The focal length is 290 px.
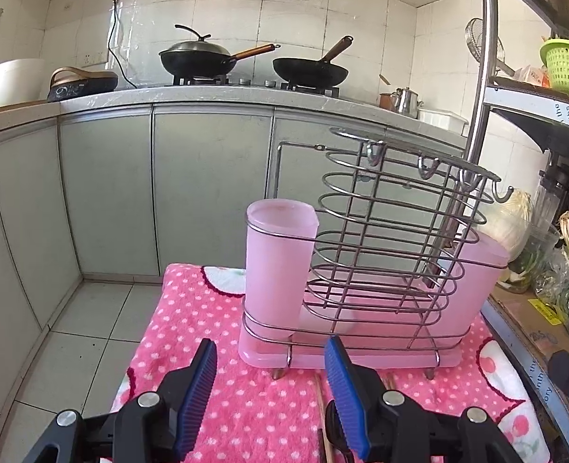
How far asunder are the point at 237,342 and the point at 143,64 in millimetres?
1476

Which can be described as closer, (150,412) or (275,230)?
(150,412)

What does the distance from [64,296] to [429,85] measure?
191.1 cm

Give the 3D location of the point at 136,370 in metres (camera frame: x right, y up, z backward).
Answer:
(-0.151, -0.137, -0.241)

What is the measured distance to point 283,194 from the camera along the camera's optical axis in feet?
3.298

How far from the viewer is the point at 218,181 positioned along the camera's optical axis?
954mm

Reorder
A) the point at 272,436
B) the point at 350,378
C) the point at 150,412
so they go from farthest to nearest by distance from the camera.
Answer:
the point at 272,436 → the point at 350,378 → the point at 150,412

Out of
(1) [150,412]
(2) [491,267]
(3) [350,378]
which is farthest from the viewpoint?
(2) [491,267]

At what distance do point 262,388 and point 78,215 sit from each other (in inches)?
40.81

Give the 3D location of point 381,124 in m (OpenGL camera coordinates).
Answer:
(0.338, 0.383, -0.931)

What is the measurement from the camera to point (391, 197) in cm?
105.5

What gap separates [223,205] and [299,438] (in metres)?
0.860

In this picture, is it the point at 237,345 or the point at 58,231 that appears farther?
the point at 58,231

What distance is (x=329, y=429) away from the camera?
210mm

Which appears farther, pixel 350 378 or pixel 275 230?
pixel 275 230

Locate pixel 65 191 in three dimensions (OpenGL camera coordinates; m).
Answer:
(-0.818, 0.185, -0.860)

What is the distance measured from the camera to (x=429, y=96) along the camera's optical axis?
1215 mm

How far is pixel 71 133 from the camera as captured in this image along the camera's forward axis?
2.556ft

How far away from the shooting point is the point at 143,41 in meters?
1.117

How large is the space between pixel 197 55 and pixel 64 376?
3.968 ft

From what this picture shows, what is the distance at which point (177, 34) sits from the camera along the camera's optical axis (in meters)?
1.142

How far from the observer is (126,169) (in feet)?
2.891

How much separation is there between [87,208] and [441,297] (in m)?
1.125
